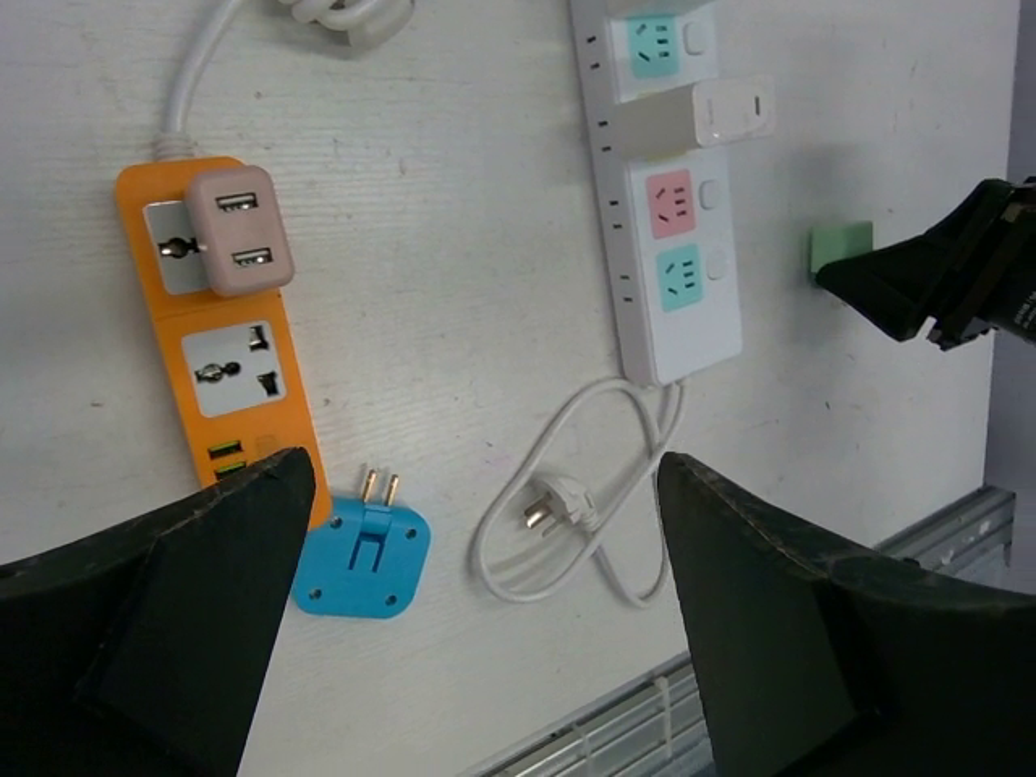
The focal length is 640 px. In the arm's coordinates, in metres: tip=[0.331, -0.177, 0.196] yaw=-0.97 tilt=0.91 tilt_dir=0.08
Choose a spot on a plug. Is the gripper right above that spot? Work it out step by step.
Plug: pixel (232, 203)
Spot straight below the gripper: (309, 395)
Offset right in the image ≈ -0.035 m
Offset up in the image ≈ 0.071 m
Image right, in the arm's axes = (cos(yaw), sin(yaw)) = (cos(-0.97), sin(-0.97)) = (0.565, -0.825)
Image up, in the arm's axes = (-sin(yaw), cos(yaw)) = (0.825, 0.565)
Move = offset right * image right + offset up * image up = -0.035 * (0.565, -0.825) + 0.071 * (0.825, 0.565) = (0.039, 0.069) m
Goal = tip + move = (0.331, -0.177) + (0.039, 0.069) = (0.370, -0.108) m
Length of the move = sqrt(0.039^2 + 0.069^2) = 0.079 m
Lined up (within 0.02 m)? 0.079 >= 0.02, so no
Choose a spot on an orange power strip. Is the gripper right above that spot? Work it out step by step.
Orange power strip: pixel (229, 348)
Spot straight below the gripper: (309, 395)
Offset right in the image ≈ -0.031 m
Offset up in the image ≈ 0.021 m
Image right, in the arm's axes = (cos(yaw), sin(yaw)) = (cos(-0.97), sin(-0.97)) = (0.565, -0.825)
Image up, in the arm's axes = (-sin(yaw), cos(yaw)) = (0.825, 0.565)
Move = offset right * image right + offset up * image up = -0.031 * (0.565, -0.825) + 0.021 * (0.825, 0.565) = (0.000, 0.037) m
Goal = tip + move = (0.331, -0.177) + (0.000, 0.037) = (0.331, -0.140) m
Length of the move = sqrt(0.000^2 + 0.037^2) = 0.037 m
Lined up (within 0.02 m)? 0.037 >= 0.02, so no
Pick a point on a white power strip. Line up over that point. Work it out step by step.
White power strip: pixel (667, 227)
Spot straight below the gripper: (309, 395)
Offset right in the image ≈ 0.200 m
Offset up in the image ≈ 0.083 m
Image right, in the arm's axes = (cos(yaw), sin(yaw)) = (cos(-0.97), sin(-0.97)) = (0.565, -0.825)
Image up, in the arm's axes = (-sin(yaw), cos(yaw)) = (0.825, 0.565)
Move = offset right * image right + offset up * image up = 0.200 * (0.565, -0.825) + 0.083 * (0.825, 0.565) = (0.181, -0.118) m
Goal = tip + move = (0.331, -0.177) + (0.181, -0.118) = (0.512, -0.295) m
Length of the move = sqrt(0.181^2 + (-0.118)^2) = 0.216 m
Lined up before the move (within 0.02 m)? 0.216 >= 0.02, so no
